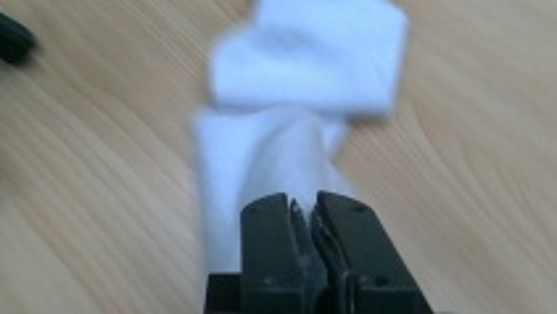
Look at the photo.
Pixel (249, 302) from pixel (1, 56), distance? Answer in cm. 29.2 centimeters or so.
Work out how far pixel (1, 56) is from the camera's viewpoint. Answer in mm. Approximately 315 millimeters.
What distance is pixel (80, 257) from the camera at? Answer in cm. 25.4 centimeters, roughly.
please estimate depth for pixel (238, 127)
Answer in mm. Estimated at 277 millimeters.
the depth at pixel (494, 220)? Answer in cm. Somewhere near 25.7 centimeters.
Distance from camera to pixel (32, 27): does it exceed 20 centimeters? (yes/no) Yes
